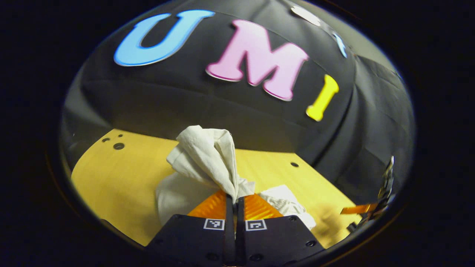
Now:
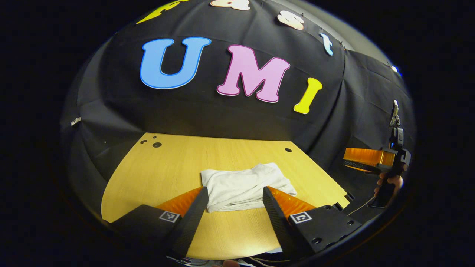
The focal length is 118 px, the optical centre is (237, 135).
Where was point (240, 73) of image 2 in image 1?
[245, 52]
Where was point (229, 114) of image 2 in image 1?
[222, 111]
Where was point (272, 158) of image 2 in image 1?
[278, 175]
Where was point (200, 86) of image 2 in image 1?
[185, 65]
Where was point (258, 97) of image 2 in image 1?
[266, 89]
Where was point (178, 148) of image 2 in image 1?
[145, 155]
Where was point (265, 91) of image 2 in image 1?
[277, 82]
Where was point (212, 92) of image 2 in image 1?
[200, 73]
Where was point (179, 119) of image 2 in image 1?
[150, 113]
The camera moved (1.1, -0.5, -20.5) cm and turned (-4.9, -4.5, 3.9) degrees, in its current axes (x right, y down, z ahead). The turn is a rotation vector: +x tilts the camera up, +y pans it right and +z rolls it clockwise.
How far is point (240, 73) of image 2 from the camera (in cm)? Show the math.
Match in image 1: (245, 52)
Lens distortion: too large to triangulate
Estimated depth ≈ 45.4 cm
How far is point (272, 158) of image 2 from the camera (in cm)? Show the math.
Match in image 1: (278, 175)
Lens distortion: too large to triangulate
Estimated depth ≈ 65.7 cm
